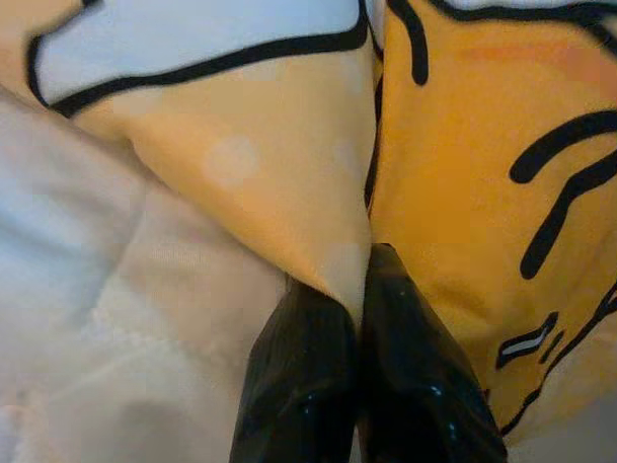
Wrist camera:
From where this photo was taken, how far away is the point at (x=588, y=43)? 9.1 cm
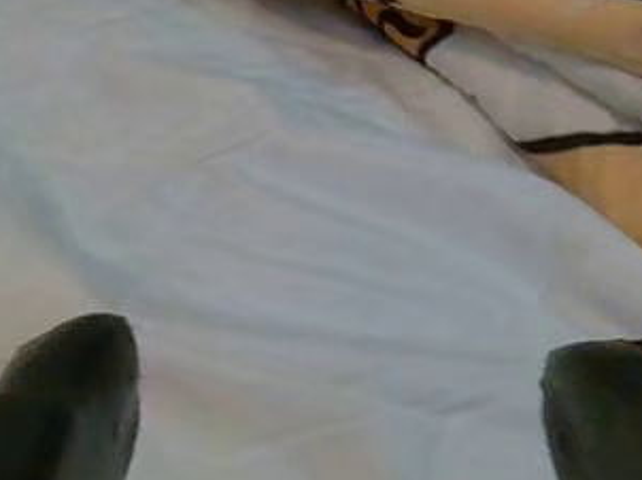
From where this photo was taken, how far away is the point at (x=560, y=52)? 31.6 cm
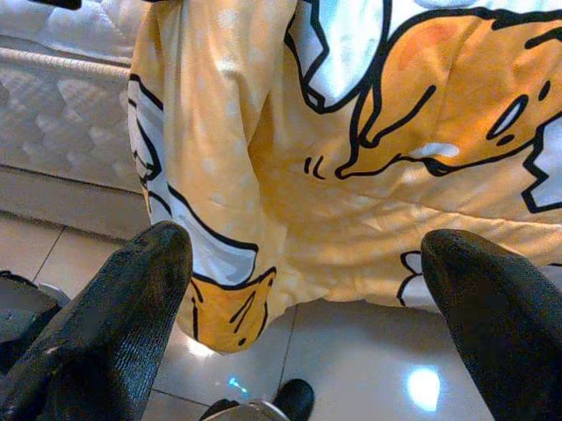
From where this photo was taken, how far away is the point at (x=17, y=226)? 81.8 cm
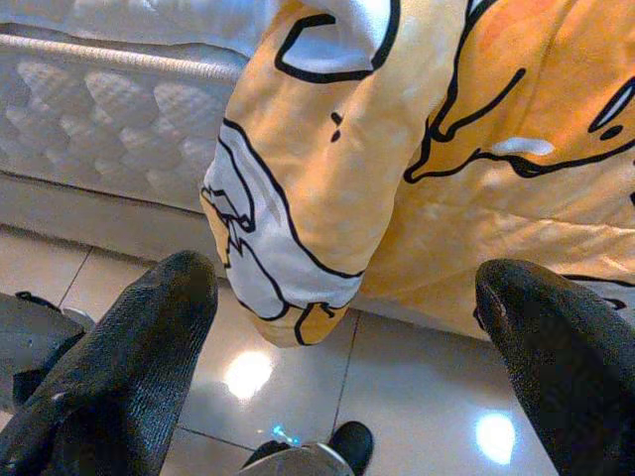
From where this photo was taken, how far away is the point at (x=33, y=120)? 40.7 cm
